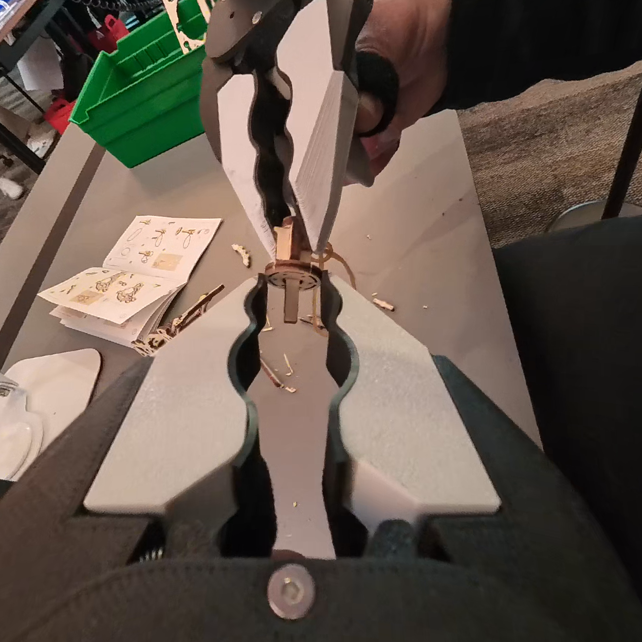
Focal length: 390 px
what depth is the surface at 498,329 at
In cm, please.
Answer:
27.6 cm
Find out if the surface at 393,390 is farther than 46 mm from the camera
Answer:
yes
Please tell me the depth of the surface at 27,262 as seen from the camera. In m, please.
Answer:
0.589 m
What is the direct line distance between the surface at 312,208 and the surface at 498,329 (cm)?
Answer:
19.0 cm
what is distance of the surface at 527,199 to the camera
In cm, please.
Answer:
112.5 cm
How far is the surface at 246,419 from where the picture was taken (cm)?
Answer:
7.7 cm
